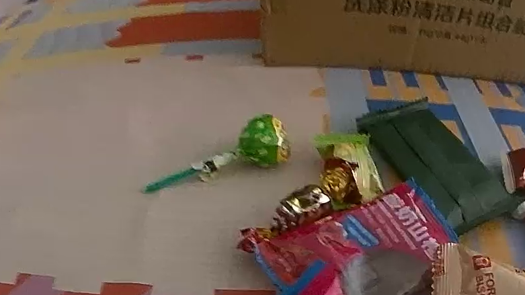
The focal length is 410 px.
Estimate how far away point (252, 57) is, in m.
0.282
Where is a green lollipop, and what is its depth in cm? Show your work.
Location: (262, 142)
Edge pixels: (146, 193), (285, 132)
Size in pixels = sqrt((285 - 146)^2 + (193 - 132)^2) = 152 px
True size: about 7.7 cm
Depth = focal length * true size / size in pixels = 410 * 7.7 / 152 = 20.8 cm
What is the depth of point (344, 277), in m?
0.154
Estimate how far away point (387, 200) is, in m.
0.176
